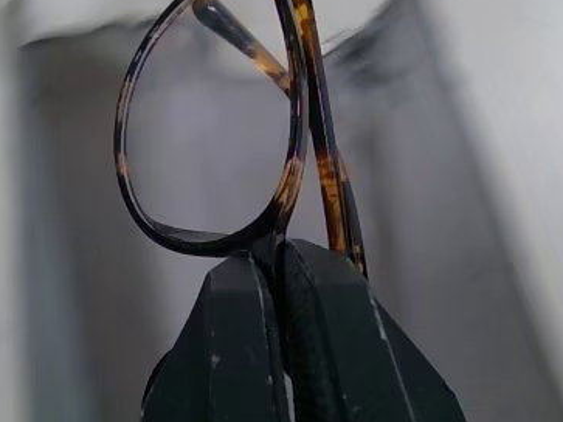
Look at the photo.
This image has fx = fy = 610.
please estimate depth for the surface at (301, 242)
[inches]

3.6 in

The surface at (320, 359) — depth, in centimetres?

6.7 cm

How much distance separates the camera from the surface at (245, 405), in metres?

0.061 m

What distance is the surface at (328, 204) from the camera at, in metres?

0.105 m

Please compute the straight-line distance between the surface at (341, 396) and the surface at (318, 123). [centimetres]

5.3 cm

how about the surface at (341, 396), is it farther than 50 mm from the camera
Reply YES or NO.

YES

